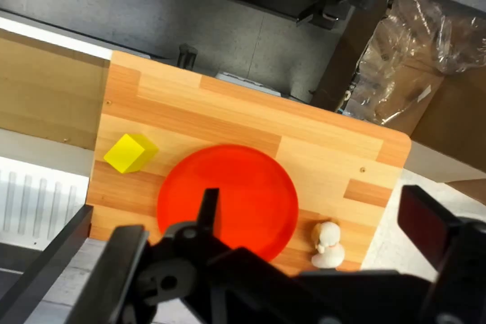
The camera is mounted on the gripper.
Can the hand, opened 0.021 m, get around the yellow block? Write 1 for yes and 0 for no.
0
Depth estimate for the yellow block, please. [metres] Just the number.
0.38
